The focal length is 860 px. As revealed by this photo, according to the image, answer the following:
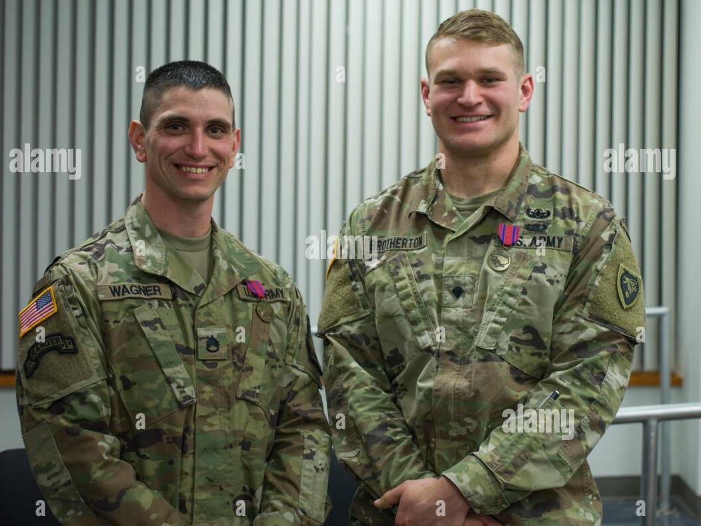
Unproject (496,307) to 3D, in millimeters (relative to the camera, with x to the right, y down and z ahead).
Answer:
(331, 101, 1954)

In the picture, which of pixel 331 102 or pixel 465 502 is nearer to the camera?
pixel 465 502

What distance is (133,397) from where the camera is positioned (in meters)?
1.85

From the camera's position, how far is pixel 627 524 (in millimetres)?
3909

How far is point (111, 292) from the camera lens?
184 cm

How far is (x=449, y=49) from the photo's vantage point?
195 centimetres

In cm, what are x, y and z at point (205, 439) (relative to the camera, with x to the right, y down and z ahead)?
(-32, 39, 189)

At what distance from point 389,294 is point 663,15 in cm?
310

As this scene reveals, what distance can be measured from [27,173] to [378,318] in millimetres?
2673

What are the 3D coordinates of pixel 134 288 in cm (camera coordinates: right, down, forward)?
(-47, 5, 186)

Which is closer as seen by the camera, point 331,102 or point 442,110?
point 442,110

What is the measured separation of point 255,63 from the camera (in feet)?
13.8

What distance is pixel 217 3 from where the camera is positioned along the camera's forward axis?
4.18 m

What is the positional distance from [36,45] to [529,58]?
2.40 meters

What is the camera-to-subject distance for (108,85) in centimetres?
414

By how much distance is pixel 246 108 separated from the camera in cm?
422

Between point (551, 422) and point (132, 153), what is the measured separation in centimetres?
290

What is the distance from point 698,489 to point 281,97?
9.14 feet

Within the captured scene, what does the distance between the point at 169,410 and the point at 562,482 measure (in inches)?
34.2

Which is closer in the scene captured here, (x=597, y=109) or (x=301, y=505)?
(x=301, y=505)

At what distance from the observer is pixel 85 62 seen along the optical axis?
4100 millimetres
